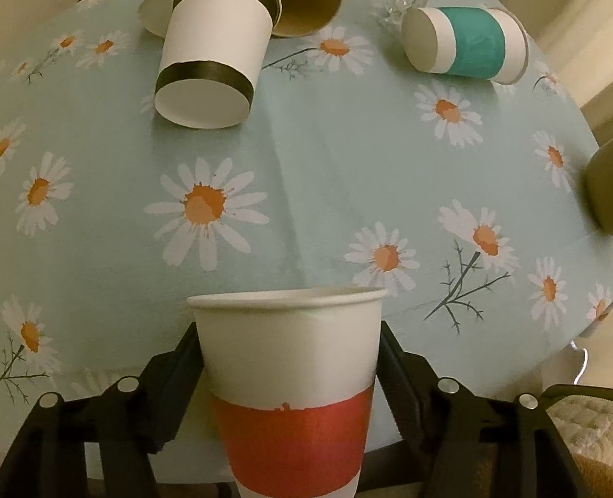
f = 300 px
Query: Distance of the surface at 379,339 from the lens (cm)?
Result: The surface at 379,339 sits about 10.0cm away.
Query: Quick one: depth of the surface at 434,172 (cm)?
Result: I'd say 17.2cm.
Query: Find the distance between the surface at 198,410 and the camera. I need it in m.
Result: 0.128m.
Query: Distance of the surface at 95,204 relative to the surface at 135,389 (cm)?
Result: Somewhere around 13.0cm.
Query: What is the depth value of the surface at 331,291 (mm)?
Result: Estimated at 127mm.
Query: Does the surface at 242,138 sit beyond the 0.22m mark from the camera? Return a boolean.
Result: false
